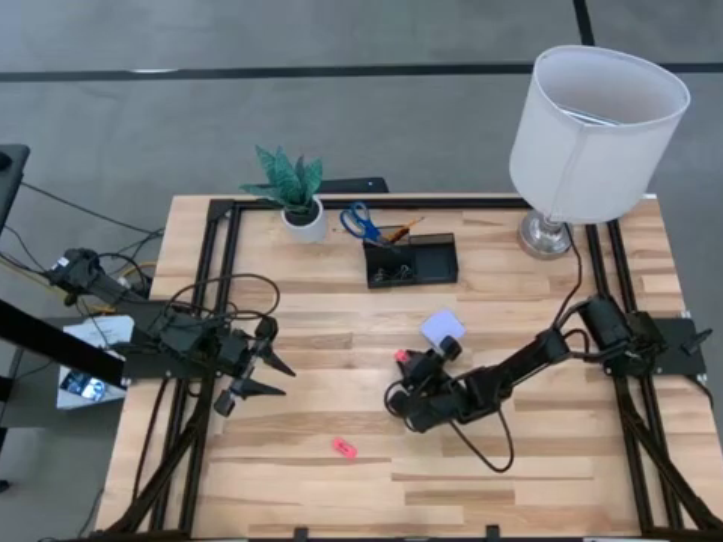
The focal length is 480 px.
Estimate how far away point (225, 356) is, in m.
0.784
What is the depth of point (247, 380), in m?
0.824
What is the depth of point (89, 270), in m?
0.869
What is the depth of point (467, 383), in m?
0.858
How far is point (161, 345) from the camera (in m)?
0.817
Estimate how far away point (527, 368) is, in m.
0.748
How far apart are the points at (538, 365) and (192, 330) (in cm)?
55.2
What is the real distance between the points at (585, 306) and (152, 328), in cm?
72.8
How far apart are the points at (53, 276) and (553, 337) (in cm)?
91.0
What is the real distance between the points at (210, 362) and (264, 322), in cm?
11.2
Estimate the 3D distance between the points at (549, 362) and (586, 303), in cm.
10.6
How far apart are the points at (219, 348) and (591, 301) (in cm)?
62.4
